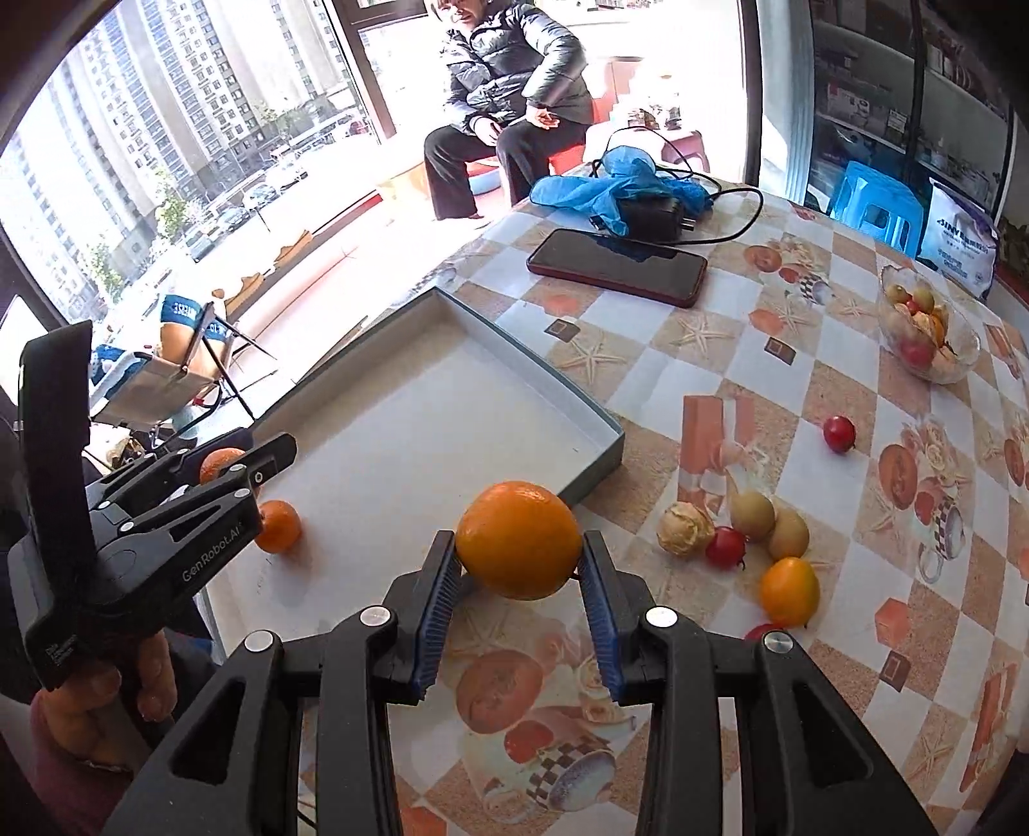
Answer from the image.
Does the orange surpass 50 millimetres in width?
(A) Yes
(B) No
B
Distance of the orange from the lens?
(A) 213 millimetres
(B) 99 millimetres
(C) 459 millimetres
B
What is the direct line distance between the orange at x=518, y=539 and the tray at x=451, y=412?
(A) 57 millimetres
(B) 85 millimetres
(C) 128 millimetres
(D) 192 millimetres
D
